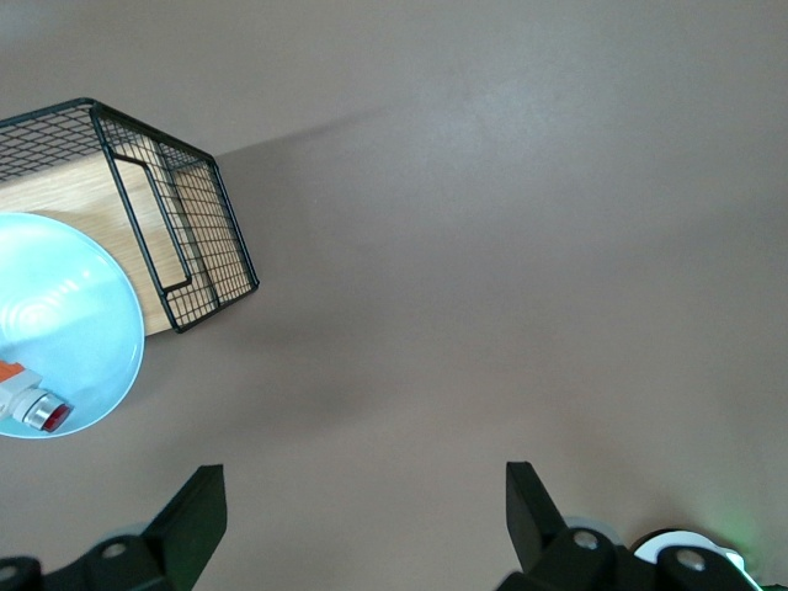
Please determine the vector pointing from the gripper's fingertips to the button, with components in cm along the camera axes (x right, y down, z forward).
(-29.0, 2.4, 22.0)
